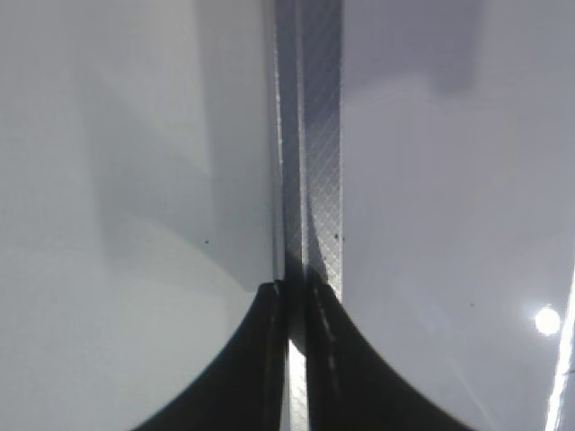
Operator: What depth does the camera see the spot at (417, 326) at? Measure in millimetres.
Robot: Estimated at 138 mm.
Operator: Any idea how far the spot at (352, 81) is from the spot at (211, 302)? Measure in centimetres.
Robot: I'd say 7.6 cm.
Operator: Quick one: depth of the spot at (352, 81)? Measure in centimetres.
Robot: The camera is 11.4 cm from the spot at (352, 81).
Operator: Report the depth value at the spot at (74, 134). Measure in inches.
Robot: Roughly 4.5 in.
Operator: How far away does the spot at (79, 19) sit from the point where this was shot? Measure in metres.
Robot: 0.108 m.
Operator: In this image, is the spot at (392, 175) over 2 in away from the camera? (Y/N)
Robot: Y
